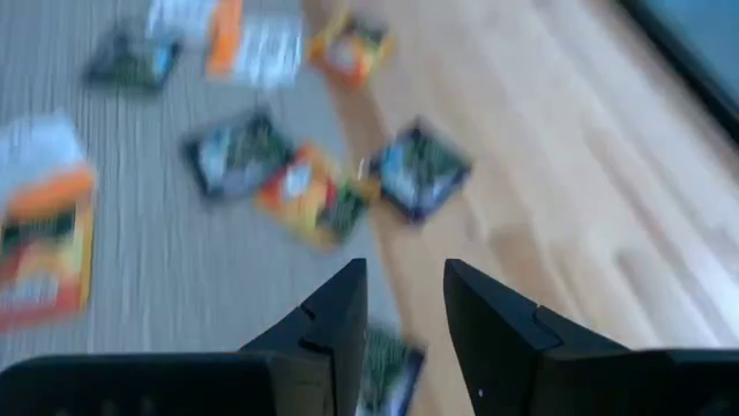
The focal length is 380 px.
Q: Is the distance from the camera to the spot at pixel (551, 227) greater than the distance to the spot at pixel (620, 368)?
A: Yes.
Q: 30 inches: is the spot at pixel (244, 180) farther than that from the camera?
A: No.
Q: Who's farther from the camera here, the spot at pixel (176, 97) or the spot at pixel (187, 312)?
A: spot at pixel (176, 97)
